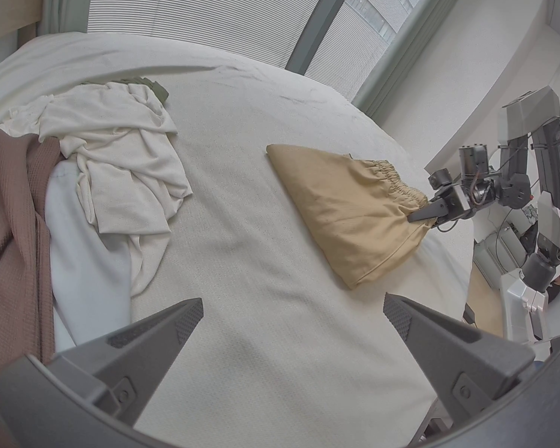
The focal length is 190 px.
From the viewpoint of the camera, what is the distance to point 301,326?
17.3cm

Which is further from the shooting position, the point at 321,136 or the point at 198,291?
the point at 321,136

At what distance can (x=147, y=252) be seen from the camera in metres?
0.15

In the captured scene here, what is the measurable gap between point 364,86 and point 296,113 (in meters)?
1.47

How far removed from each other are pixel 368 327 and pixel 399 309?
0.15 m

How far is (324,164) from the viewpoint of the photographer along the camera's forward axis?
0.31 metres

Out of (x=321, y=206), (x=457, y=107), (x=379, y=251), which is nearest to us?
(x=379, y=251)

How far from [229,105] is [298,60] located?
118.6 cm

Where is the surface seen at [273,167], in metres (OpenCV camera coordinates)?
(-0.011, -0.091, 0.302)

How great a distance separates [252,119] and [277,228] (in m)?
0.26

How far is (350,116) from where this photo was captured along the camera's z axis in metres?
0.81

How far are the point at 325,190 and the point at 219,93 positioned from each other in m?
0.36

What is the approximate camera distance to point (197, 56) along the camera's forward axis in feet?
1.69

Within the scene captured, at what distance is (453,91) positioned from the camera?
1100 mm

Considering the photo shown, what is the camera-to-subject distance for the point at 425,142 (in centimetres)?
146.9

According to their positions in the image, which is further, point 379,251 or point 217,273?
point 379,251

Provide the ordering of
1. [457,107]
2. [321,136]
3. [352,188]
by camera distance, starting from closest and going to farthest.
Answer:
[352,188], [321,136], [457,107]

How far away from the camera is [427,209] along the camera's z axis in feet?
0.87

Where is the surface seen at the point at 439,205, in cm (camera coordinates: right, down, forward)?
(26.2, -2.5, 26.0)

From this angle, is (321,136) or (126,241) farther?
(321,136)

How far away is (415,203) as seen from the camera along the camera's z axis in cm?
28.1

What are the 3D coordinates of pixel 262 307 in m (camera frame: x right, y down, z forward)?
(-0.016, 0.076, 0.170)

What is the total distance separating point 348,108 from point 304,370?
122.9 cm
